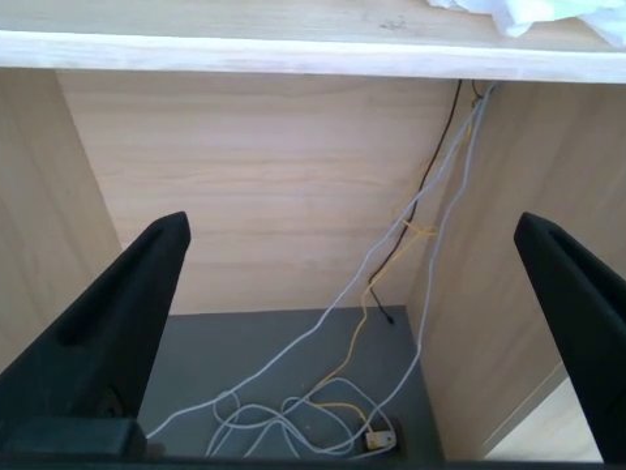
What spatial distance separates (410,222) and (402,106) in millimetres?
292

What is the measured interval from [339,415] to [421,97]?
0.740 m

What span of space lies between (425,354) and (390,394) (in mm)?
134

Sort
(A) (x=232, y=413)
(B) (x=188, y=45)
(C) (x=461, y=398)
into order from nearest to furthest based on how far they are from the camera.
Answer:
1. (B) (x=188, y=45)
2. (C) (x=461, y=398)
3. (A) (x=232, y=413)

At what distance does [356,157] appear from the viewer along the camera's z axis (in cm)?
89.4

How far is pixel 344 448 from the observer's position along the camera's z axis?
3.323 ft

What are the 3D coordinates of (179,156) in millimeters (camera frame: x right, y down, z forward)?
(-257, -149, 862)

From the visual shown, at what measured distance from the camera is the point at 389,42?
0.233 meters

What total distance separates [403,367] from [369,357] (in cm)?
9.1

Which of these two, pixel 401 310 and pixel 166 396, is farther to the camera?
pixel 401 310

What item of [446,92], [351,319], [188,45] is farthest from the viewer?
[351,319]

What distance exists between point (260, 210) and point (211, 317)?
0.401 meters

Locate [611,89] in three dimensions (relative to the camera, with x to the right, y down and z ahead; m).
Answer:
(0.354, -0.173, 0.519)

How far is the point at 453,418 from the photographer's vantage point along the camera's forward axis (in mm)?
955

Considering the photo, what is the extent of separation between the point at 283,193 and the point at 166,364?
54.7 cm

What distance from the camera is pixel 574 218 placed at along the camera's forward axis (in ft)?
1.900

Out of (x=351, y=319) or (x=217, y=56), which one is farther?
(x=351, y=319)

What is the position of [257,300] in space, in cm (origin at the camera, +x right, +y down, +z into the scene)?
(-14.9, 18.4, 119.7)

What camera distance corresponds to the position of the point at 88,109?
783 millimetres

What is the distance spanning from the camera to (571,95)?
582 mm

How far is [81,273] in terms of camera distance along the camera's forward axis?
0.798m

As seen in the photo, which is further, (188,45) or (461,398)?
(461,398)

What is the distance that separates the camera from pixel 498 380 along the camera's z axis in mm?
769
